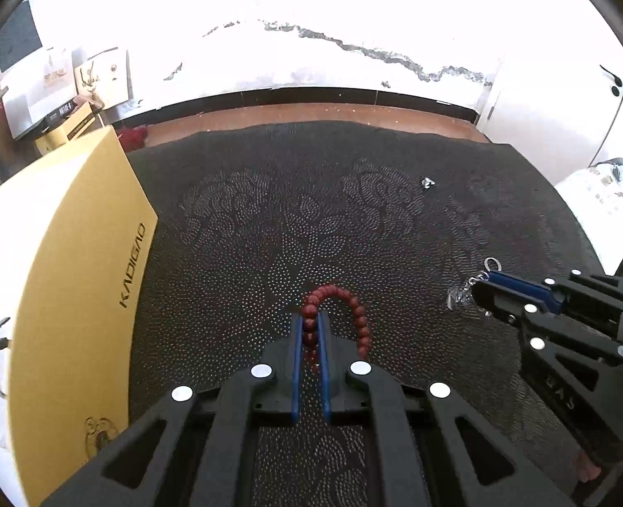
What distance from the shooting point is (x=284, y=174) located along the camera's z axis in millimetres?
251

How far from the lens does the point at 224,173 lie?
0.250 metres

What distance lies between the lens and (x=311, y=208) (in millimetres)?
225

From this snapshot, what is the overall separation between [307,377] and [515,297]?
136 mm

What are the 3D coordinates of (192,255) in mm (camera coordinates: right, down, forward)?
(-97, 1, 193)

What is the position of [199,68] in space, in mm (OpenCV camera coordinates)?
(-592, -1000, 998)

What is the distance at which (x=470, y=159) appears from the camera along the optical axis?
12.02 inches

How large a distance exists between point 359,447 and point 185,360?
128mm

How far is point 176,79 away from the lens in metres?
1.012

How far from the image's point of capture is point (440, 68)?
1109 mm

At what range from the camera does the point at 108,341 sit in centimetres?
11.6

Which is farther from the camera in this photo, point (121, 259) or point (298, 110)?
point (298, 110)

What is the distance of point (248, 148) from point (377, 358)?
10.14 inches

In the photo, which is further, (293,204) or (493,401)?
(293,204)

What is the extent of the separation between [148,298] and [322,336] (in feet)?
0.492

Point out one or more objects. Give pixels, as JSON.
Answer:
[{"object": "red bead bracelet", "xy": [357, 309]}, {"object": "chain", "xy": [460, 293]}, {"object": "tan box lid marked KADIGAO", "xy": [82, 287]}]

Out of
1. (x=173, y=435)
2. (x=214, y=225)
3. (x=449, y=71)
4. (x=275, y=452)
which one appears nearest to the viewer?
(x=173, y=435)

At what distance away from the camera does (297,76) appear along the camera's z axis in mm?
1152
